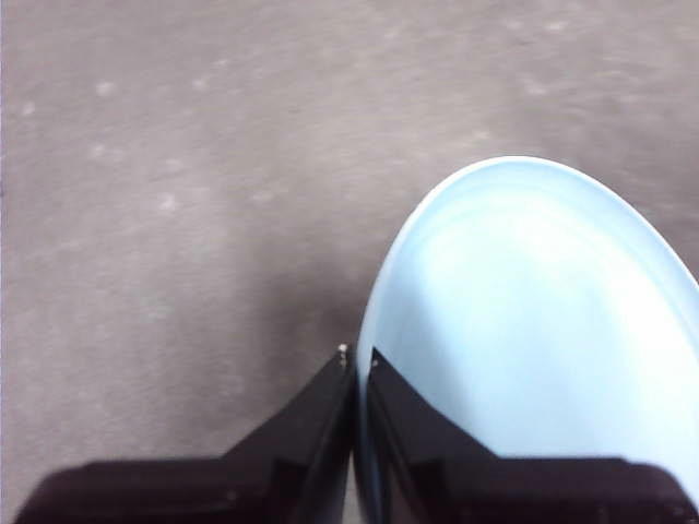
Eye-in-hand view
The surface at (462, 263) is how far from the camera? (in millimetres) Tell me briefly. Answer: The camera is 166 millimeters from the surface at (462, 263).
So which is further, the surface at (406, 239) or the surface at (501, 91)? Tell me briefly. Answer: The surface at (501, 91) is further.
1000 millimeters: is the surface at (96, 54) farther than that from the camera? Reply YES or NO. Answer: NO
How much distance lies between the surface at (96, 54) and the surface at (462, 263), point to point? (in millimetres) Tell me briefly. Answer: Estimated: 449 millimeters.
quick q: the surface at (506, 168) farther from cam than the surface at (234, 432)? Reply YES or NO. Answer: NO
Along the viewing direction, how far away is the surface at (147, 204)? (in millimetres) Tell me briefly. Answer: About 378 millimeters from the camera.
